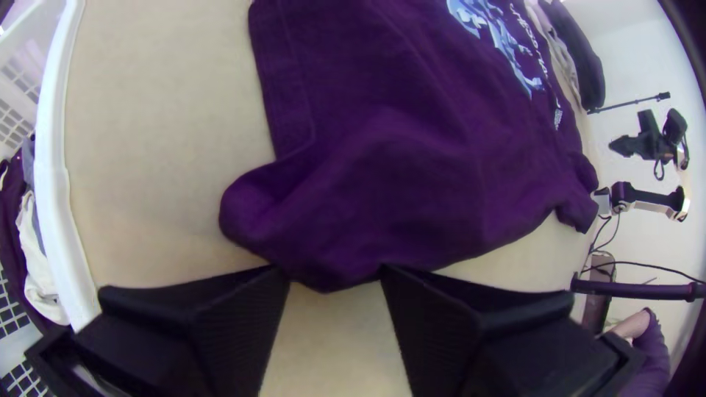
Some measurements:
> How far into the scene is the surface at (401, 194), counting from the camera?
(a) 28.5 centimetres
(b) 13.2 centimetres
b
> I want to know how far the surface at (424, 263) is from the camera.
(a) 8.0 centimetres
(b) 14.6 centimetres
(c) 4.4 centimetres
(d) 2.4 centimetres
b
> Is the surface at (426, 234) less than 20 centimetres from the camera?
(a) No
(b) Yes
b
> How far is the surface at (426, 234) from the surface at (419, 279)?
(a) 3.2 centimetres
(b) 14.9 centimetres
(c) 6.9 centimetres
c
